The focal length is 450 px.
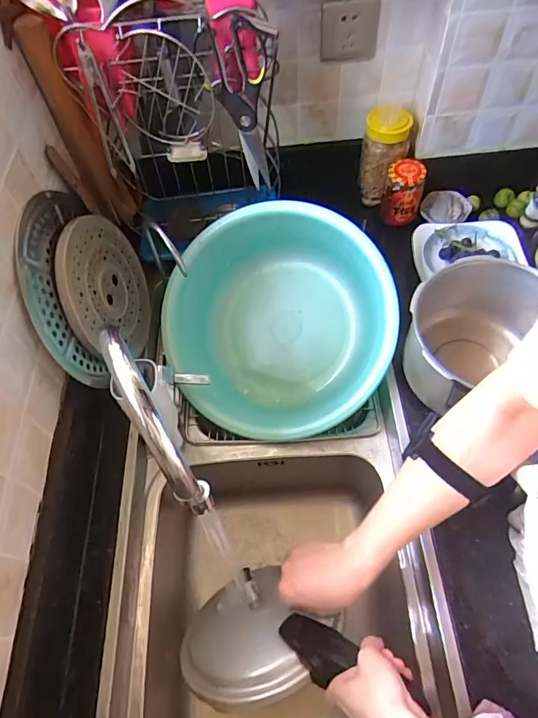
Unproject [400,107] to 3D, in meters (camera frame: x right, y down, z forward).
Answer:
(0.241, -0.462, 0.825)

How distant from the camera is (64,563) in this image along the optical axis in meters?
0.583

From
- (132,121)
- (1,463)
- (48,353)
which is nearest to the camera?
(1,463)

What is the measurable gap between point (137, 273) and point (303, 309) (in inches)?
11.99

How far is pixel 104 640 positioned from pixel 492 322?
71.0 centimetres

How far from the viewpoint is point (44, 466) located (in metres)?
0.569

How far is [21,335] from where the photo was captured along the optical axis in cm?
53.1

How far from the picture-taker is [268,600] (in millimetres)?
593

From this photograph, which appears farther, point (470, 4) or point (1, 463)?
point (470, 4)

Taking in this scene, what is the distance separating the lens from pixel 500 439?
41.6cm

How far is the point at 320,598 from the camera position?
0.490 meters

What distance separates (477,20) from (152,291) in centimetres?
66.5

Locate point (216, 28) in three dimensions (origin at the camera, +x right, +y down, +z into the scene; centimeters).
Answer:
(-6.4, -40.4, 55.0)

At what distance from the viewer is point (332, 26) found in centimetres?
71.2

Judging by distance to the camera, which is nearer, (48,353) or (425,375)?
(48,353)

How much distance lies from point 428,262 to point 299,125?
359 millimetres

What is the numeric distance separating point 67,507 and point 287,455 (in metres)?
0.322

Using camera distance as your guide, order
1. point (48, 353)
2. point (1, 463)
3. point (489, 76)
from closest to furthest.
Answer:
point (1, 463) → point (48, 353) → point (489, 76)

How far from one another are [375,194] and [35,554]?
82.6 centimetres

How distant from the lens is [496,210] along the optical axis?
2.844 feet

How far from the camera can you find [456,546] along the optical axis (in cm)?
58.0

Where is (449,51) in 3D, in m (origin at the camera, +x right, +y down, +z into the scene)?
(0.273, -0.465, 0.680)

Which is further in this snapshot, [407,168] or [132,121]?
[407,168]
